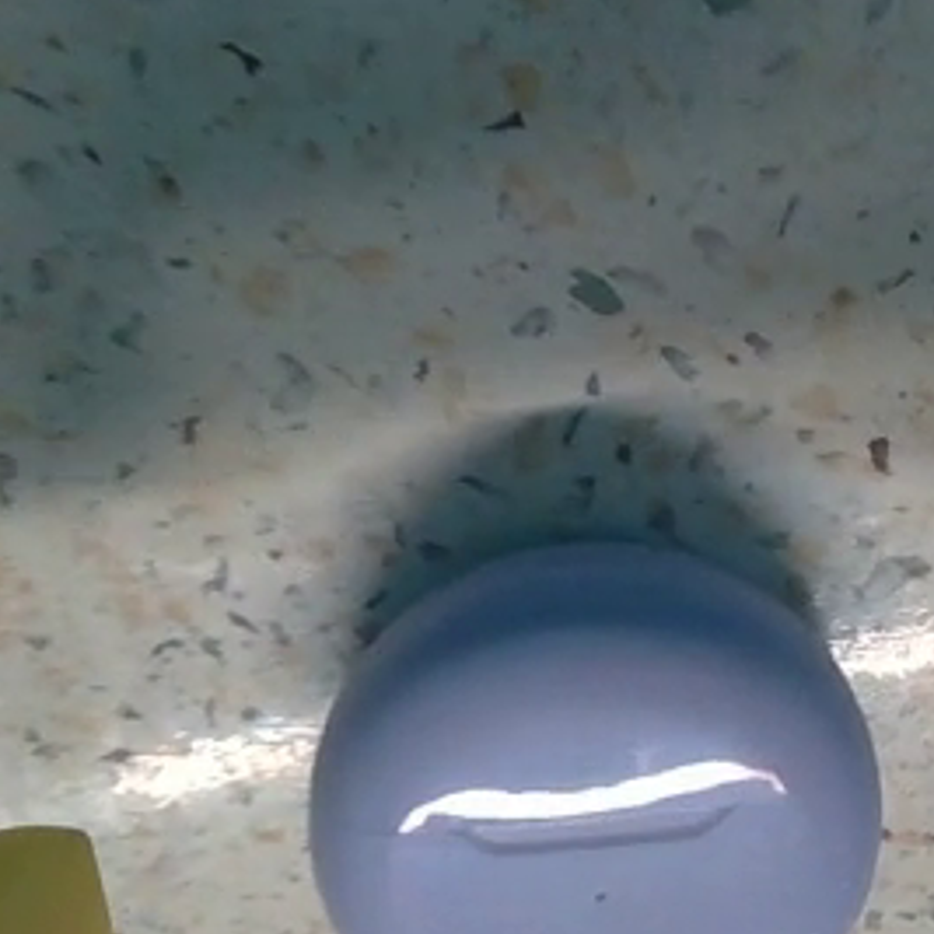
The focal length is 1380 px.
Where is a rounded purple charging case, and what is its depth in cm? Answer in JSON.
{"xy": [592, 785], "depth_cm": 10.9}
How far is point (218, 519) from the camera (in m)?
0.122
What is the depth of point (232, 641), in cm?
12.5
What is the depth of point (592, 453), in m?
0.121
